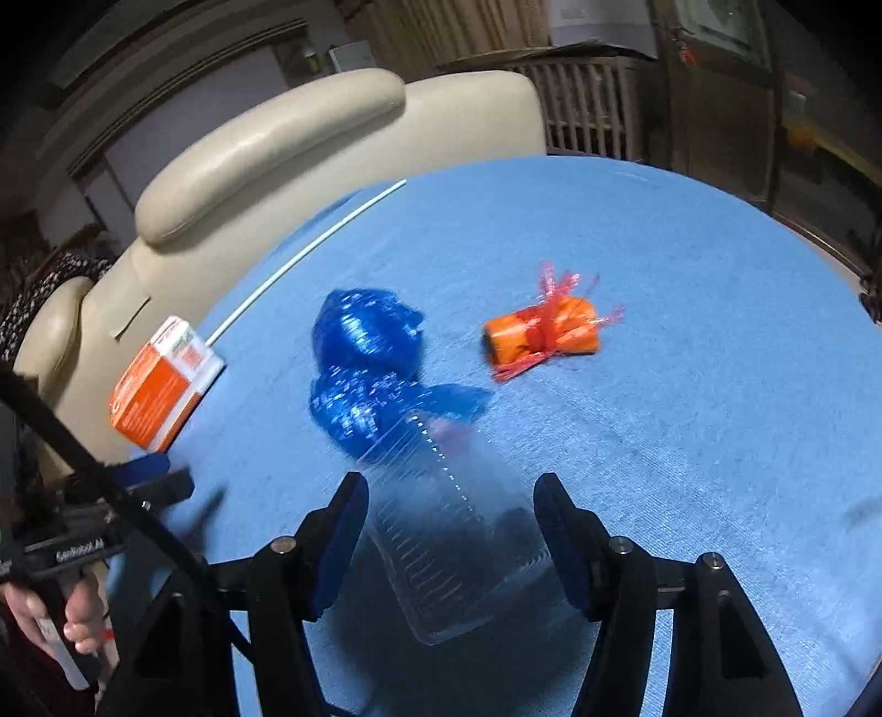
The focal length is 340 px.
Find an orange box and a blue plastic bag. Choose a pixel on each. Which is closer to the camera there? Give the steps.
Orange box: pixel (170, 374), depth ≈ 23.6 cm
Blue plastic bag: pixel (365, 335), depth ≈ 16.4 cm
Compare the depths: 16.4 < 23.6
Closer to the camera: blue plastic bag
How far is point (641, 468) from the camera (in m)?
0.142
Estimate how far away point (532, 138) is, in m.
0.610
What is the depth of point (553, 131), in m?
1.513
